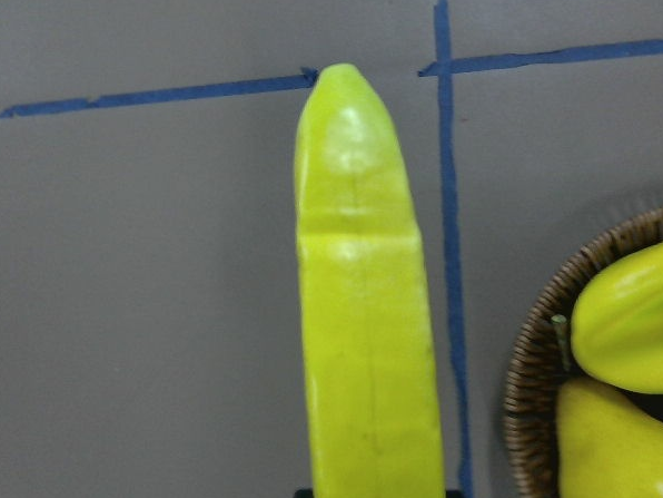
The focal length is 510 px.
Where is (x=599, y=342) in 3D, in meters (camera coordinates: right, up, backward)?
(0.128, -0.045, -0.246)

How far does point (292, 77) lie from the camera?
1.190ft

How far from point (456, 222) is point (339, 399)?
0.744 feet

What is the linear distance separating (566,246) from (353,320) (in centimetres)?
23.5

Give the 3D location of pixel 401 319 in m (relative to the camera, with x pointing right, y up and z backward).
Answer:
(0.017, -0.017, -0.124)

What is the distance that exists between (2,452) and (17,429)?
2.0cm

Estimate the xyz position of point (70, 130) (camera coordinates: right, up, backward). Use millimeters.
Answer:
(-200, 91, -393)

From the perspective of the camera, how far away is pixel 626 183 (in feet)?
1.02

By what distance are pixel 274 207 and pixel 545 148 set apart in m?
0.18

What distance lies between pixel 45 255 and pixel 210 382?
6.37 inches

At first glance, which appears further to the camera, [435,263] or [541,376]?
[435,263]

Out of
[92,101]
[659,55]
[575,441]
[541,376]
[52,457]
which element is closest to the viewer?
[575,441]

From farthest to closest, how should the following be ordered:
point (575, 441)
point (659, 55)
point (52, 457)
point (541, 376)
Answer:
1. point (52, 457)
2. point (659, 55)
3. point (541, 376)
4. point (575, 441)

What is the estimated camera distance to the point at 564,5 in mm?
331

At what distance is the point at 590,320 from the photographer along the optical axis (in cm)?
25.4

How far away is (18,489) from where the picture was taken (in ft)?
1.20

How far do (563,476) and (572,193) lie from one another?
0.16 metres

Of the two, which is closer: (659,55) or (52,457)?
(659,55)

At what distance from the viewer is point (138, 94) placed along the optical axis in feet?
1.26

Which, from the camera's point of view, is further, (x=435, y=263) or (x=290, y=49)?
(x=290, y=49)

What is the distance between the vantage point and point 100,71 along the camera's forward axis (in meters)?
0.40

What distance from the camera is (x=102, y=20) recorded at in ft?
1.31

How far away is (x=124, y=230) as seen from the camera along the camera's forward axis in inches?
14.71
